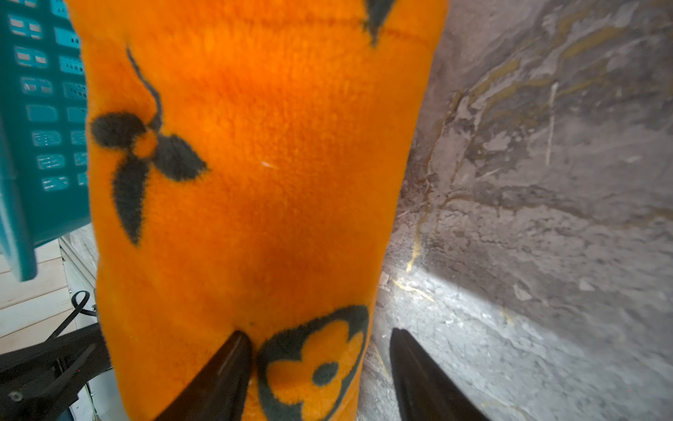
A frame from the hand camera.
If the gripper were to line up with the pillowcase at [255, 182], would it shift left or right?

left

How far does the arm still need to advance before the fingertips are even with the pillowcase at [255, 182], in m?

0.005

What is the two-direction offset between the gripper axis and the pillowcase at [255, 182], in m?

left: 0.022 and up: 0.062

